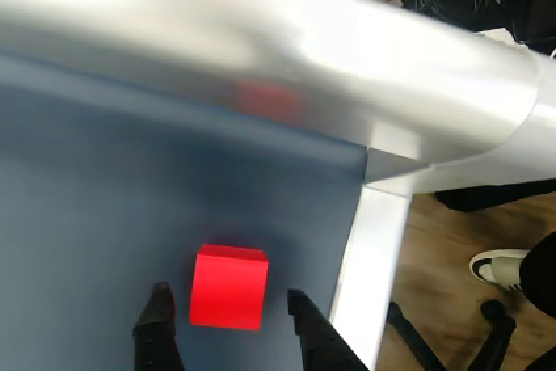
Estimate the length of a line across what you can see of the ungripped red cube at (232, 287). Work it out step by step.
Real size: about 3.3 cm
Edge pixels: (192, 283), (263, 291)
Apparent size = sqrt((263 - 192)^2 + (291 - 283)^2) = 71 px
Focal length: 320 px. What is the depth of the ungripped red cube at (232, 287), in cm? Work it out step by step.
Depth = focal length * real size / apparent size = 320 * 3.3 / 71 = 14.9 cm
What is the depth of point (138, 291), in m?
0.18
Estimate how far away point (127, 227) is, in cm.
18.5
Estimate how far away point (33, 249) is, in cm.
17.7
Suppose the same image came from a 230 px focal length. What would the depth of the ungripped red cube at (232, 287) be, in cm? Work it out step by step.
Depth = focal length * real size / apparent size = 230 * 3.3 / 71 = 10.7 cm
